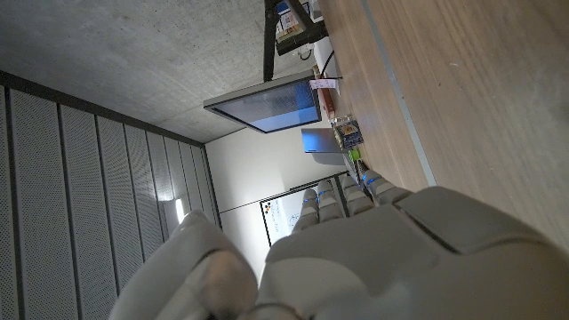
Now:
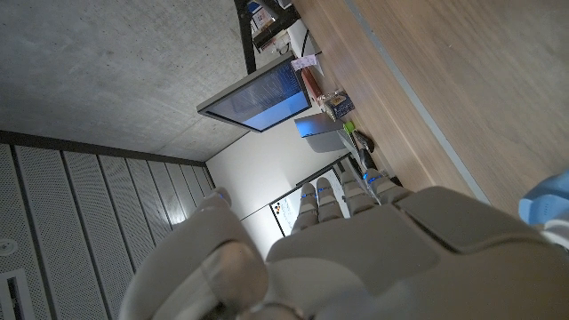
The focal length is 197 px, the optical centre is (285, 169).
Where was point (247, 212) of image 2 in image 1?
[237, 203]
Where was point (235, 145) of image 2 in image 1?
[237, 134]
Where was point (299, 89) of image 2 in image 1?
[312, 104]
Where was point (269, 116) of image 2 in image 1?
[277, 121]
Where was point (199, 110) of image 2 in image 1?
[207, 105]
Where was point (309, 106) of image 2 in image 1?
[319, 119]
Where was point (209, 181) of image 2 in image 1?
[205, 165]
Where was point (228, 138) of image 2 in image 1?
[233, 126]
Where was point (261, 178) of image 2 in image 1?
[257, 173]
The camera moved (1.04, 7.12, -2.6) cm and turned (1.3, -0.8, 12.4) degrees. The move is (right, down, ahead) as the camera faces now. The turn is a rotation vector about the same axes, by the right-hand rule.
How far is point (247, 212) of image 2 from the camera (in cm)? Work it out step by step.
Same point in image 1: (237, 203)
Lens distortion: small
With the camera's turn undone = (237, 203) rotated by (-1.3, 0.8, -12.4) degrees = (249, 217)
Disparity in y = 217 − 212 = 5 px, too small to triangulate
Depth by eye ≈ 254.9 cm
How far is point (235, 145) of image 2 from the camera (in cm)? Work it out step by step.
Same point in image 1: (237, 134)
Lens distortion: small
With the camera's turn undone = (237, 134) rotated by (-1.3, 0.8, -12.4) degrees = (234, 149)
Disparity in y = 149 − 145 = 4 px, too small to triangulate
Depth by eye ≈ 267.0 cm
